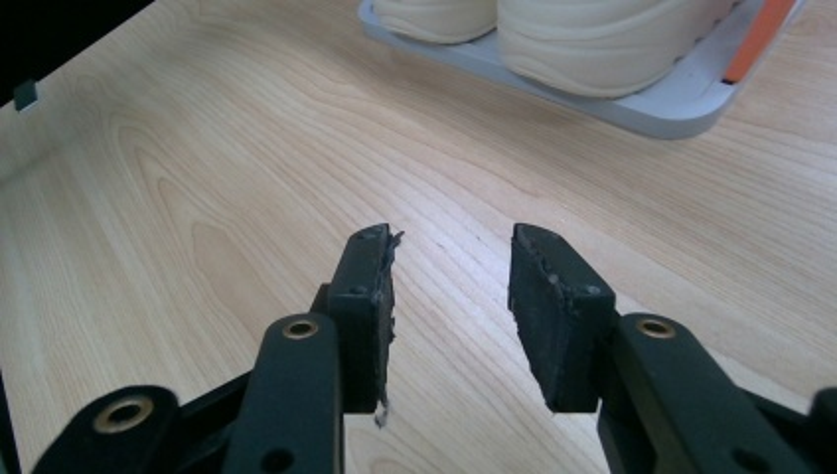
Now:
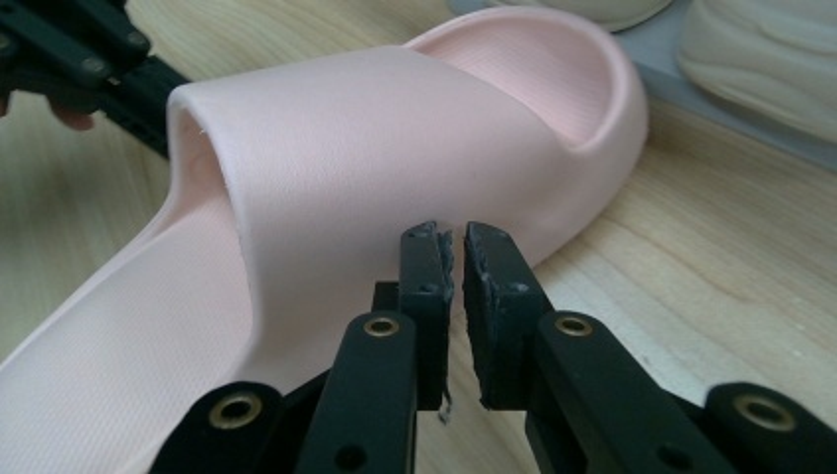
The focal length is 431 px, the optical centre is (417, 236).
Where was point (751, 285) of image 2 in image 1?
[542, 187]
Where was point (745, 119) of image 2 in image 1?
[544, 89]
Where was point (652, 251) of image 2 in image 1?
[486, 175]
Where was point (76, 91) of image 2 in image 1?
moved
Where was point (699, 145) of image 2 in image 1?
[520, 108]
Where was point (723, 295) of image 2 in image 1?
[526, 194]
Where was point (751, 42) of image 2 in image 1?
[516, 37]
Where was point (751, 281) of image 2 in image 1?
[542, 184]
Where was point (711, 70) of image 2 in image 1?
[508, 57]
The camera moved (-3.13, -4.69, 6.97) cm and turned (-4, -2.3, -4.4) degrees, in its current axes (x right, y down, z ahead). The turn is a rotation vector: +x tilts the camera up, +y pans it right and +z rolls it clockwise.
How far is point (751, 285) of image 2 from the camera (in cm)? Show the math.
Same point in image 1: (542, 187)
Lens distortion: small
Corrected for the turn = (542, 187) rotated by (4, 2.3, 4.4) degrees = (567, 166)
Disparity in x = 567 - 751 = -184 px
Pixels from centre = 567 - 417 = 150 px
Depth = (focal length · move right - pixels from centre · move ahead) / disparity = (431 · (-3.13) - 150 · 6.97) / (-184) = (-1349.03 - 1045.5) / (-184) = -2394.53 / (-184) = 13.0 cm
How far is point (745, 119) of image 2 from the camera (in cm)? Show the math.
Same point in image 1: (544, 89)
Lens distortion: small
Corrected for the turn = (544, 89) rotated by (4, 2.3, 4.4) degrees = (579, 64)
Disparity in x = 579 - 745 = -166 px
Pixels from centre = 579 - 417 = 162 px
Depth = (focal length · move right - pixels from centre · move ahead) / disparity = (431 · (-3.13) - 162 · 6.97) / (-166) = (-1349.03 - 1129.14) / (-166) = -2478.17 / (-166) = 14.9 cm
